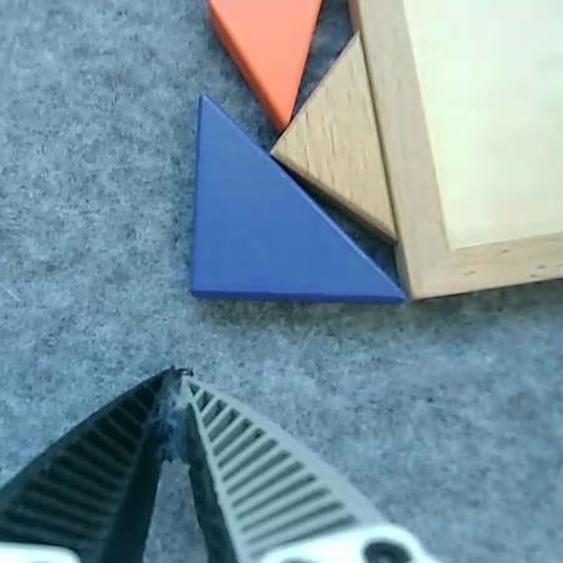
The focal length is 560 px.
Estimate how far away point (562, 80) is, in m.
0.122
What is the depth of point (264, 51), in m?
0.122
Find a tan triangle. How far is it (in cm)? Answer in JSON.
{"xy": [347, 154], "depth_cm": 12.0}
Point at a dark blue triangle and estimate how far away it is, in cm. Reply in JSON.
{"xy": [260, 229], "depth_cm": 12.0}
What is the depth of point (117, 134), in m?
0.134
